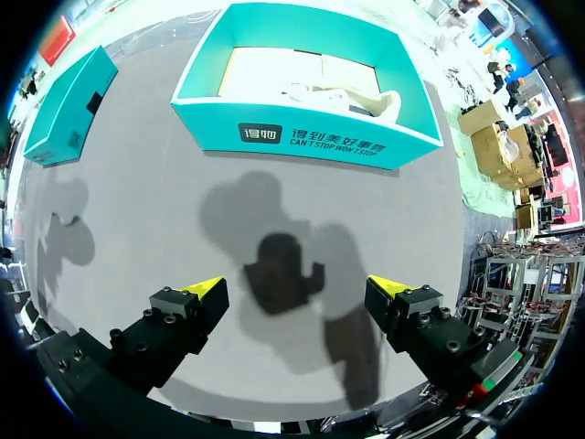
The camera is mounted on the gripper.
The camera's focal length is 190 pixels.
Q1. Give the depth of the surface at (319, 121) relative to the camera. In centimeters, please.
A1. 21

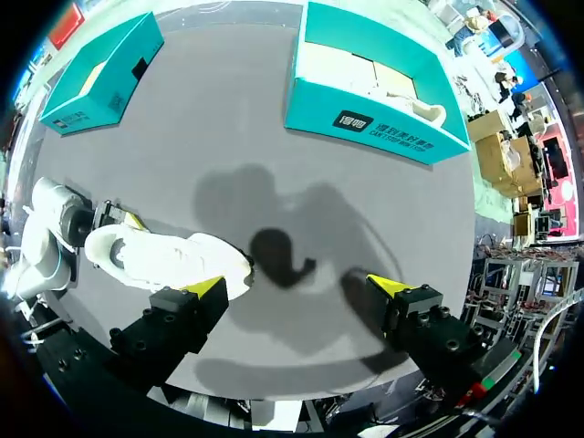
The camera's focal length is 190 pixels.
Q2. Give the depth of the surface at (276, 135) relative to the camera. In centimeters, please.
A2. 33

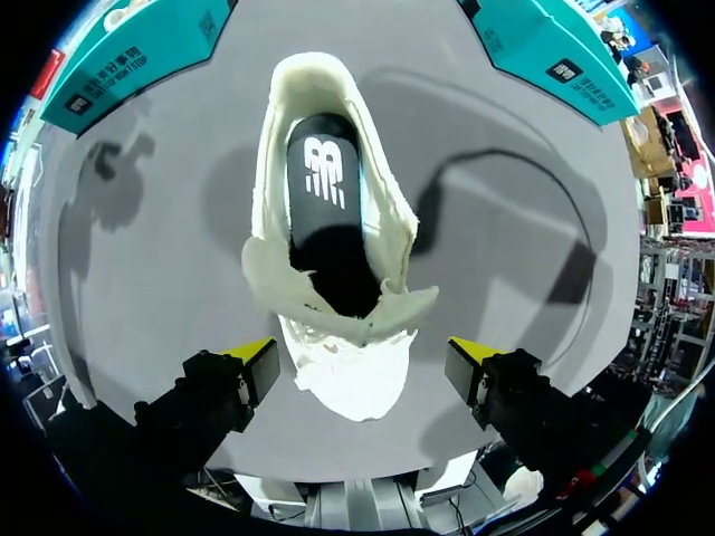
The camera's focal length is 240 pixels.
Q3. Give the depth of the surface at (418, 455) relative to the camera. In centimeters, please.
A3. 25

